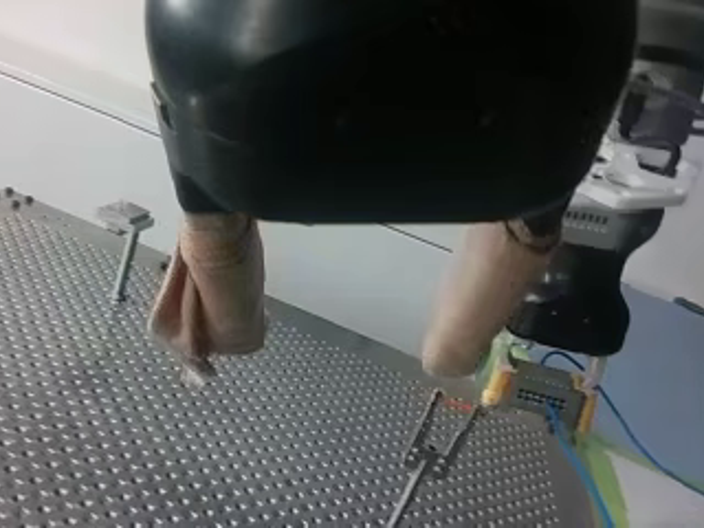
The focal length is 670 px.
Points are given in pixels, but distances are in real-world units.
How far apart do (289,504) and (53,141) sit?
107.0 cm

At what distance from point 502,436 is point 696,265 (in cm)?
89.8

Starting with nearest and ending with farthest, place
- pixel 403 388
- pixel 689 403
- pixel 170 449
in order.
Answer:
1. pixel 170 449
2. pixel 403 388
3. pixel 689 403

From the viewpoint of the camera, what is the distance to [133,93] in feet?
4.525

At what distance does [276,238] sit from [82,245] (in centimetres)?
53.8

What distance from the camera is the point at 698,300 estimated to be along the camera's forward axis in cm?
147.4

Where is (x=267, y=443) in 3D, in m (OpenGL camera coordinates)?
(-0.077, -0.163, -0.601)

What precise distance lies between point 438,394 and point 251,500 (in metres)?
0.189

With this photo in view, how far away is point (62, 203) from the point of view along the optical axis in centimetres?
137.3

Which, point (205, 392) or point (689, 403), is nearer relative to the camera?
point (205, 392)

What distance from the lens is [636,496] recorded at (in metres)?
0.762

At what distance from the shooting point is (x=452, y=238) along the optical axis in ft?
4.242

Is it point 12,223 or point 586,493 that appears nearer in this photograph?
point 586,493

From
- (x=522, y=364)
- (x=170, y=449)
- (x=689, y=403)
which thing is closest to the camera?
(x=522, y=364)

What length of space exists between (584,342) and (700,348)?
2.958 ft

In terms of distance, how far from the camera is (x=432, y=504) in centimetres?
60.5

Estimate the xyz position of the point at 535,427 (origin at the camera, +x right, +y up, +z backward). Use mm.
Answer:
(222, -199, -819)

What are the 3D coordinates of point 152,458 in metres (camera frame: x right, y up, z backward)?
(-0.160, -0.157, -0.528)

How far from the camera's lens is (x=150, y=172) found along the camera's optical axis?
1.328m

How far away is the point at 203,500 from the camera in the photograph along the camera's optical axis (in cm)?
50.9

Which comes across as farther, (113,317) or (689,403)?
(689,403)

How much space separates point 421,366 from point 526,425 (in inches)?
5.69

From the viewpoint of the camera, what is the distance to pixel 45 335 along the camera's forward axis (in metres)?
0.626
